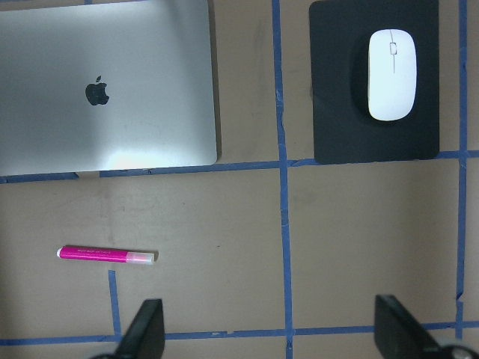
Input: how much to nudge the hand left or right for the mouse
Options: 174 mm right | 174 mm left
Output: 174 mm right
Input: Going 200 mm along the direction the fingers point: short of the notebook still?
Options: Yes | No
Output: Yes
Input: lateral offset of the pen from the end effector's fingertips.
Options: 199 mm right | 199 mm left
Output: 199 mm left
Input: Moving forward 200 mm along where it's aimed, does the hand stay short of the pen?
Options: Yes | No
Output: Yes
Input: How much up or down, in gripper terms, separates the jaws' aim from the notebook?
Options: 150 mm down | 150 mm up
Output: 150 mm up
